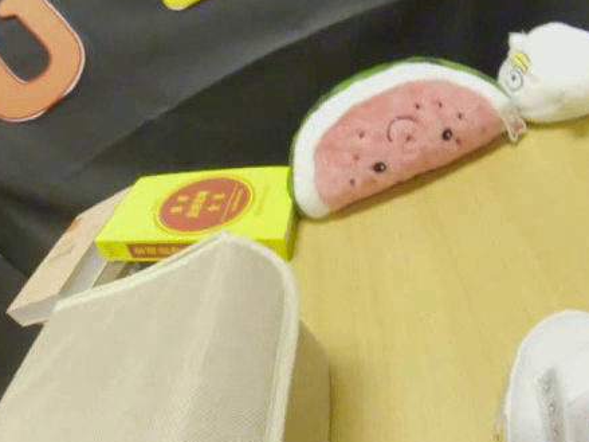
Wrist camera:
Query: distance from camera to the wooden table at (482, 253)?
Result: 0.390 m
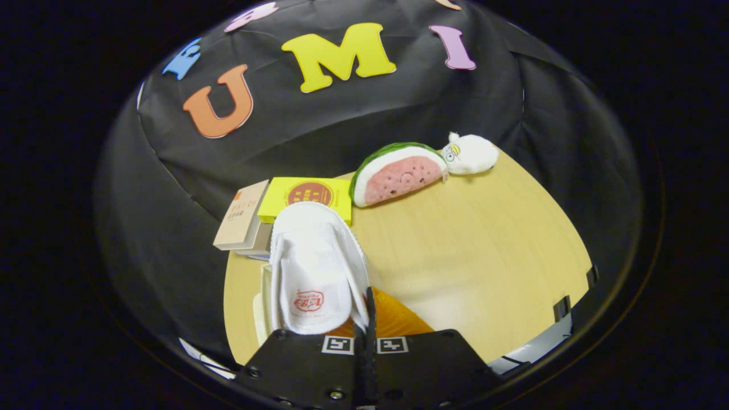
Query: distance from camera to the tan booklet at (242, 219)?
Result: 0.463 m
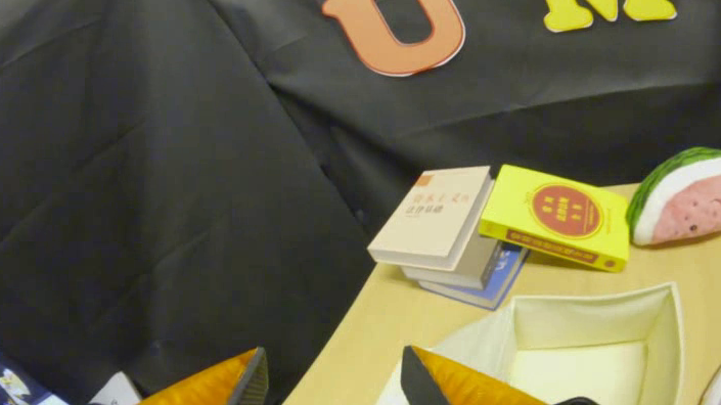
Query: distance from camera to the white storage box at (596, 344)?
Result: 0.313 m
